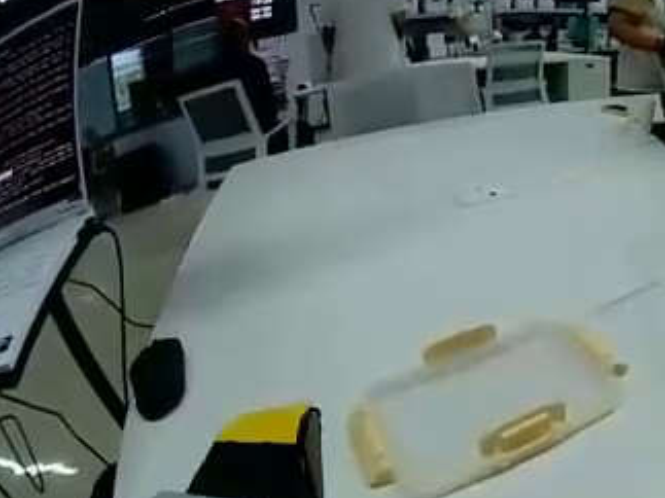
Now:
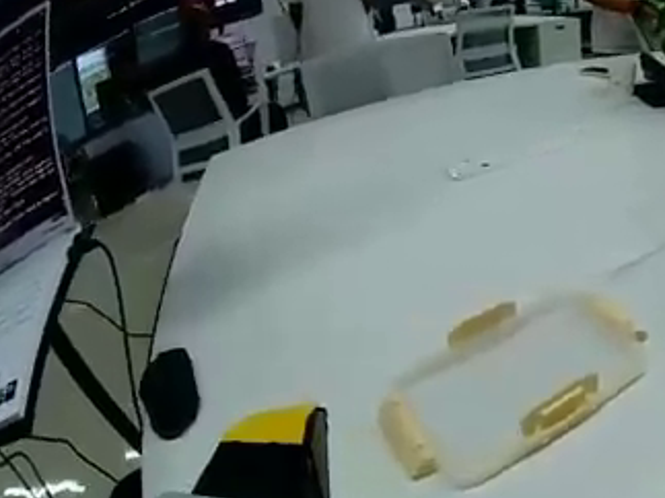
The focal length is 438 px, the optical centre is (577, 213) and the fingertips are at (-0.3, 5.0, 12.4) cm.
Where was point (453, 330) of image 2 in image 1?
[430, 347]
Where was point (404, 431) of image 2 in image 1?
[368, 440]
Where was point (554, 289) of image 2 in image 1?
[538, 319]
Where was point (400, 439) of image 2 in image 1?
[363, 447]
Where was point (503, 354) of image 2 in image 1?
[481, 376]
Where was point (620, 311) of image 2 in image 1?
[602, 345]
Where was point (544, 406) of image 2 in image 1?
[505, 428]
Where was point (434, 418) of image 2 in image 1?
[398, 430]
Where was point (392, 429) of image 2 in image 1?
[357, 436]
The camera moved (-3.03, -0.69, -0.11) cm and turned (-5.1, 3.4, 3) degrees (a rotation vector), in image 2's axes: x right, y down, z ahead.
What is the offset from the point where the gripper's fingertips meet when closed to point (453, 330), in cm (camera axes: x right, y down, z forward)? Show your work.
In image 1: (430, 347)
Lens distortion: too large to triangulate
Depth by eye ≈ 30.1 cm
Right of the camera ≈ -9.0 cm
Down from the camera ≈ 8.5 cm
Offset = (right, down, depth) - fingertips = (-9.0, 8.5, 30.1) - (-0.3, 5.0, 12.4) = (-8.7, 3.5, 17.7) cm
Between the fingers? no
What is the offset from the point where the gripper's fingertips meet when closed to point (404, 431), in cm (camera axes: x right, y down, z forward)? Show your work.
In image 1: (368, 440)
Lens distortion: too large to triangulate
Depth by eye ≈ 24.4 cm
Right of the camera ≈ -11.3 cm
Down from the camera ≈ 14.2 cm
Offset = (right, down, depth) - fingertips = (-11.3, 14.2, 24.4) - (-0.3, 5.0, 12.4) = (-11.0, 9.2, 12.0) cm
Between the fingers? no
